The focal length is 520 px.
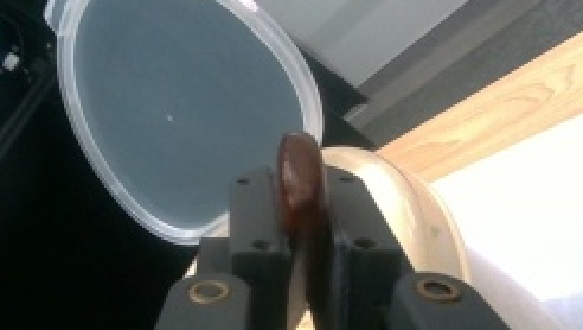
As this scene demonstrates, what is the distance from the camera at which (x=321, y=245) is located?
91 mm

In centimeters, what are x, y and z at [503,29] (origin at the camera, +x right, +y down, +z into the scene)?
(64.7, -41.4, 165.7)

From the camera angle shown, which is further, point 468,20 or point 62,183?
point 468,20

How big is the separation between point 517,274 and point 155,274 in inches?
46.34

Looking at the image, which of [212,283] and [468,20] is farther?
[468,20]

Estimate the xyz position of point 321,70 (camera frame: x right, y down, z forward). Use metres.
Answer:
(0.111, -0.370, 2.049)

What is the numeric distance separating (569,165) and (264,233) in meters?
0.284

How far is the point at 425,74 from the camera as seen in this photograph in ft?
6.037

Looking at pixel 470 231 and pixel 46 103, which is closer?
pixel 470 231

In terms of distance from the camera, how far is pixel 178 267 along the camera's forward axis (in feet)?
4.581

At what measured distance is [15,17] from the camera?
1339mm

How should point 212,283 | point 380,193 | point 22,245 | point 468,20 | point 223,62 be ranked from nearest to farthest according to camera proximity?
point 212,283, point 380,193, point 223,62, point 22,245, point 468,20

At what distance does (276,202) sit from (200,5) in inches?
4.84

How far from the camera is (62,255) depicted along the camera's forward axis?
3.955 ft

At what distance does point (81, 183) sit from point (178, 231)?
113.6 centimetres

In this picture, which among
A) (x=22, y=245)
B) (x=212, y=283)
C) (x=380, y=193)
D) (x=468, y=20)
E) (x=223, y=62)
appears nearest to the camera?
(x=212, y=283)

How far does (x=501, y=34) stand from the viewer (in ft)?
5.435

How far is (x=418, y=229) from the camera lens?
0.531 ft

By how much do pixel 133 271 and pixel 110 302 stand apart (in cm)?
10.3

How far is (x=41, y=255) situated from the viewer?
117.2cm

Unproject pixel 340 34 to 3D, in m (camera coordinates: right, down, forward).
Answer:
(0.174, -0.480, 1.940)

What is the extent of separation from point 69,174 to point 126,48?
1.176m

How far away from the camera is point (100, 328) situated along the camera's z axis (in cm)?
119.9
